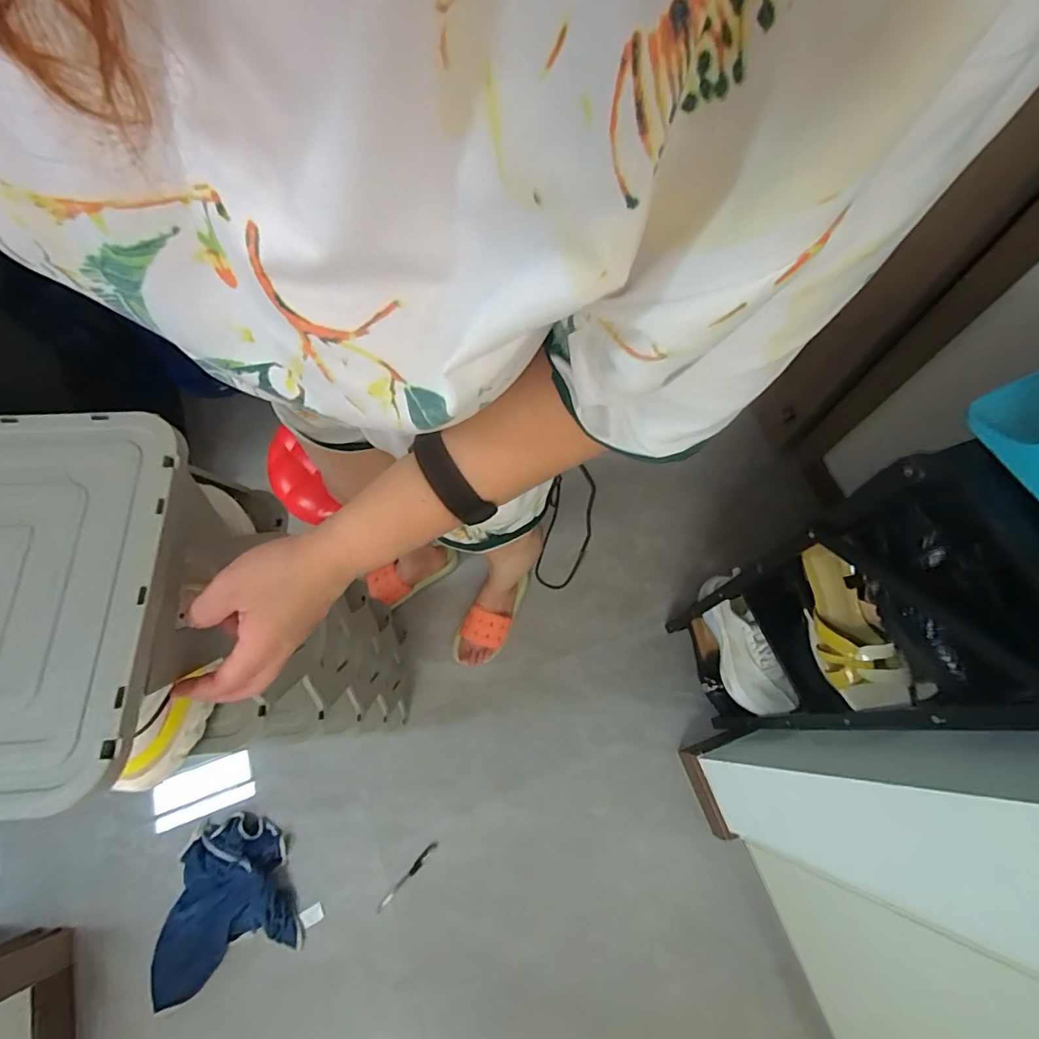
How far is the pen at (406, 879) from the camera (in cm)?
98.8
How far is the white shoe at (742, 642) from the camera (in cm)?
91.1
